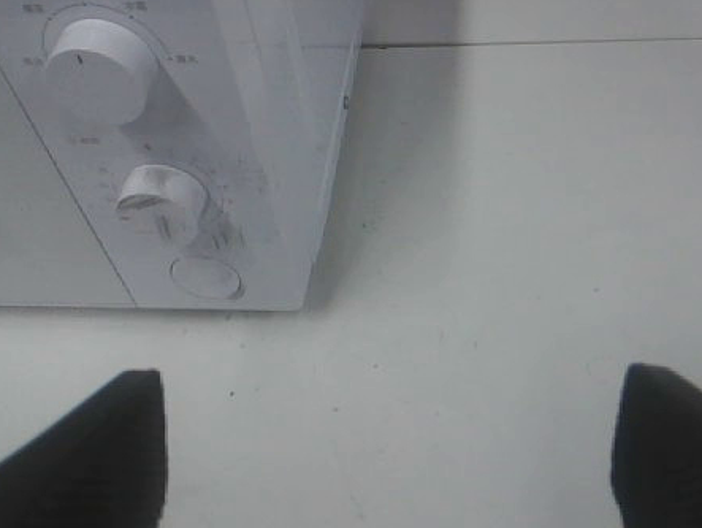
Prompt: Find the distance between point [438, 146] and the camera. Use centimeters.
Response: That's 51.4 cm.

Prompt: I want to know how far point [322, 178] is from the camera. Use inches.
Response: The depth is 18.0 in.

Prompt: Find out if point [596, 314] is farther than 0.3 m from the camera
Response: Yep.

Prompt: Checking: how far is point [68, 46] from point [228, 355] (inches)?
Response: Just about 7.9 in.

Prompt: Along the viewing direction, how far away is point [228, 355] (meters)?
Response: About 0.434 m.

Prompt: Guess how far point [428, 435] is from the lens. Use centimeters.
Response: 39.1 cm or so.

